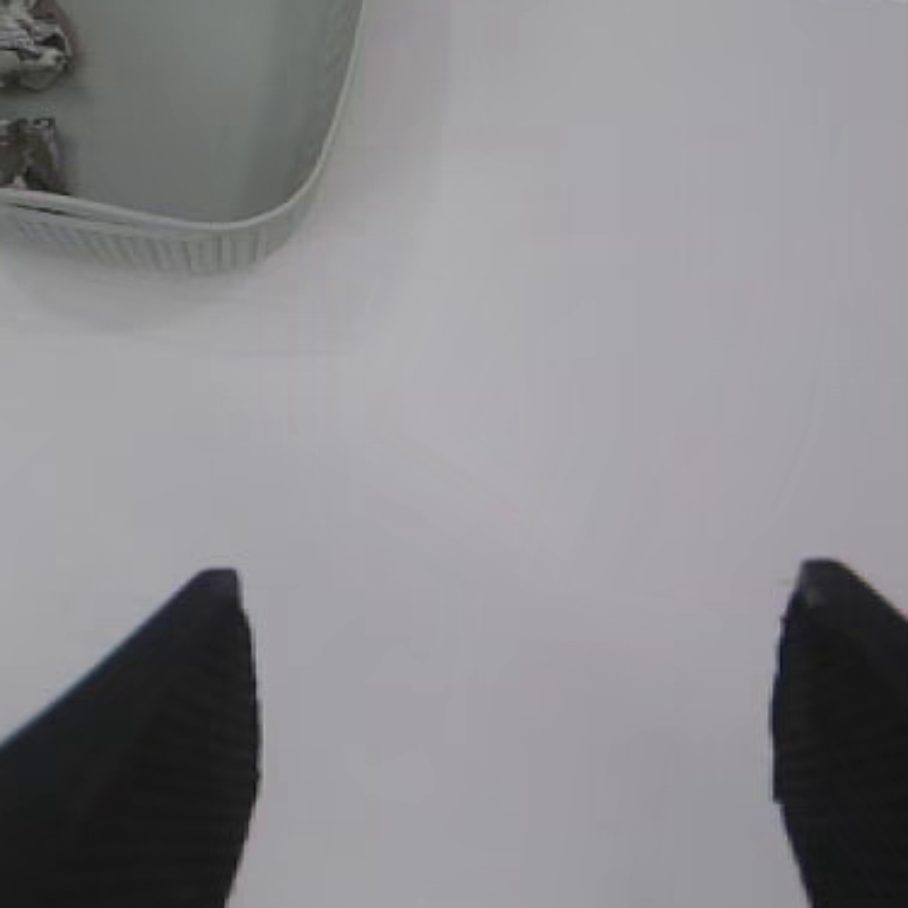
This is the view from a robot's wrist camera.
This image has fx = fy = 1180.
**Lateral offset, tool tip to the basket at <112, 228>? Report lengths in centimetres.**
Left 12.2 centimetres

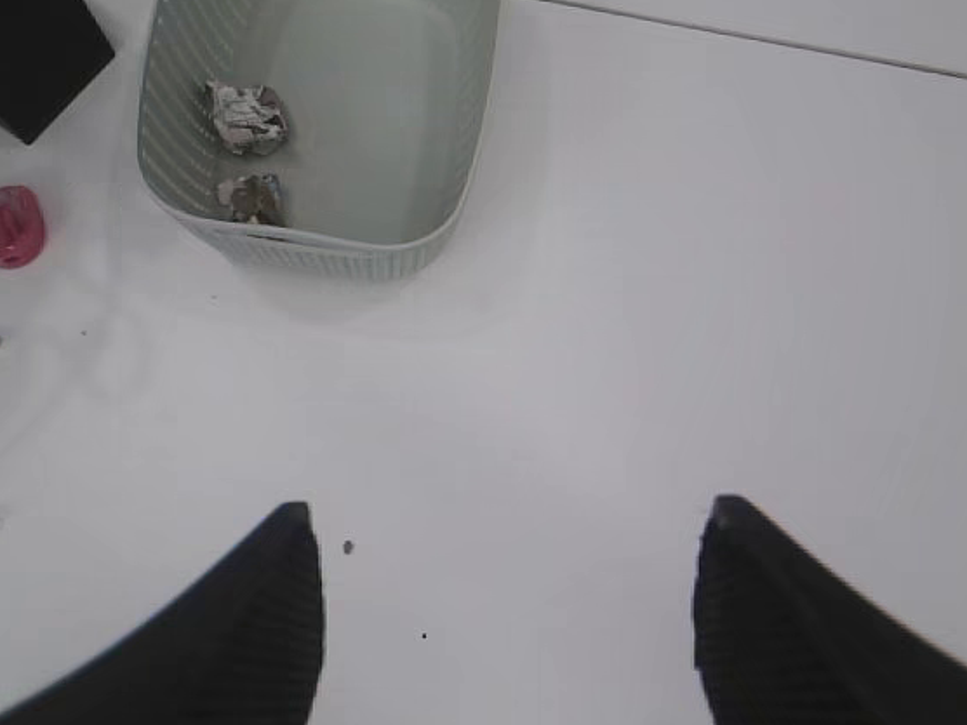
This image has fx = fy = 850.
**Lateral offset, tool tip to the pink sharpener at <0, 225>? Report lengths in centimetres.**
Left 25.2 centimetres

